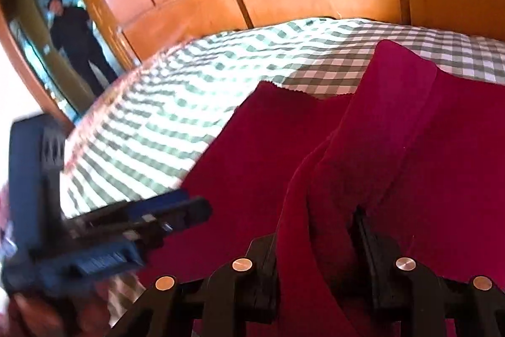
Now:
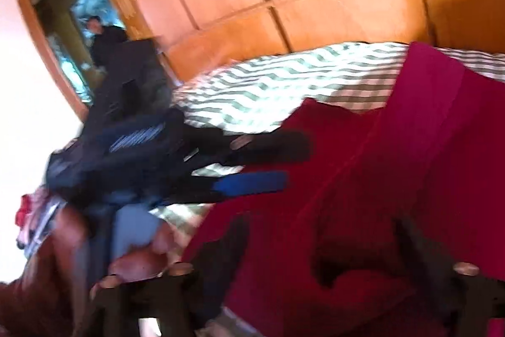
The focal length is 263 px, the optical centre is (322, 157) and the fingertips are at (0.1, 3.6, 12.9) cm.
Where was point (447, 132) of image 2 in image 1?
[423, 127]
